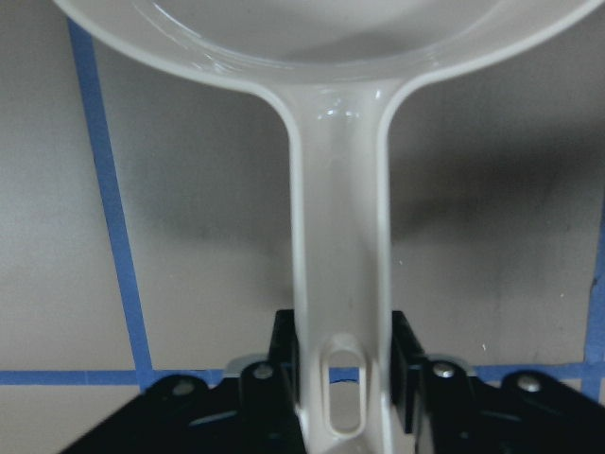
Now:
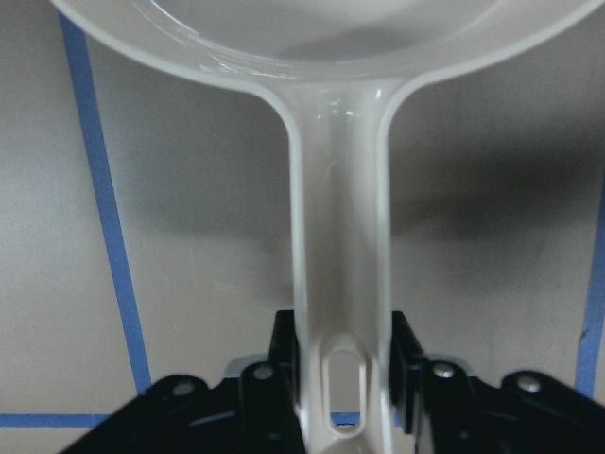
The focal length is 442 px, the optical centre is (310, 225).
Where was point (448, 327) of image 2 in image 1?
[454, 275]
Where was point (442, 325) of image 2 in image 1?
[448, 273]
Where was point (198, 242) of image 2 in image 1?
[195, 185]
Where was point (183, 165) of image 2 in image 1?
[180, 102]
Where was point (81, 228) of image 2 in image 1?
[74, 171]
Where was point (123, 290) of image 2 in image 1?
[117, 237]
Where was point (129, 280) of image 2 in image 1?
[124, 226]
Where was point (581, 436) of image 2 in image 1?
on the gripper
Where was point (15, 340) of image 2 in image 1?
[6, 291]
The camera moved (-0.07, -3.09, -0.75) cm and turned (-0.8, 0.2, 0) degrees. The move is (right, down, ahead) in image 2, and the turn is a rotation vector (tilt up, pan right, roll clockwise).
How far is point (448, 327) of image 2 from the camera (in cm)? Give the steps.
In image 1: (454, 275)
Lens distortion: small
With the camera's turn undone = (454, 275) rotated by (0.8, -0.2, 0) degrees = (452, 269)
Disparity in y = 269 − 327 = -58 px
Pixels from centre = 269 − 225 = 44 px
Depth = (focal length × move down − pixels from centre × move ahead) / disparity = (442 × (-3.09) − 44 × (-0.75)) / (-58) = (-1365.78 − (-33)) / (-58) = -1332.78 / (-58) = 23.0 cm
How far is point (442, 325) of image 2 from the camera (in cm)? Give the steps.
In image 1: (448, 273)
Lens distortion: small
With the camera's turn undone = (448, 273) rotated by (0.8, -0.2, 0) degrees = (446, 267)
Disparity in y = 267 − 325 = -58 px
Pixels from centre = 267 − 225 = 42 px
Depth = (focal length × move down − pixels from centre × move ahead) / disparity = (442 × (-3.09) − 42 × (-0.75)) / (-58) = (-1365.78 − (-31.5)) / (-58) = -1334.28 / (-58) = 23.0 cm
